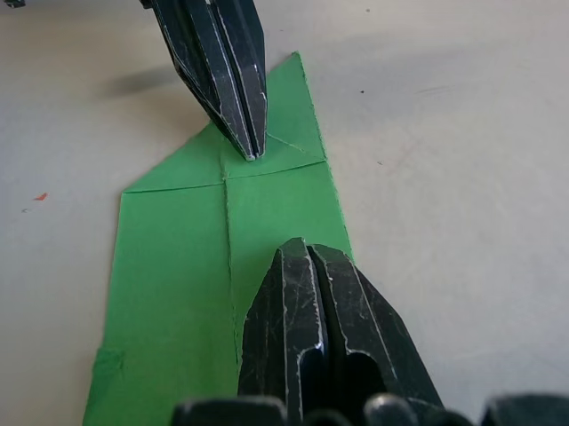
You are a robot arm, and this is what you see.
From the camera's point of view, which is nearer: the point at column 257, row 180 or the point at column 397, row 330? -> the point at column 397, row 330
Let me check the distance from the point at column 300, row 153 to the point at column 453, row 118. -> 6.2cm
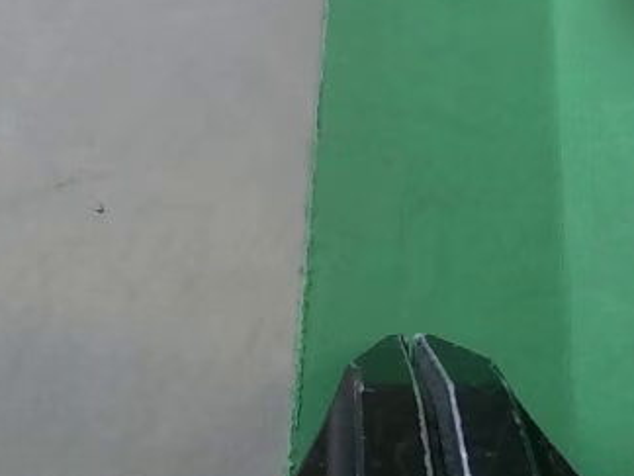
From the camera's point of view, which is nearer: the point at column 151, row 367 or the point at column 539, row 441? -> the point at column 539, row 441
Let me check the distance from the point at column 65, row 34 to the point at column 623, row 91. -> 8.9cm
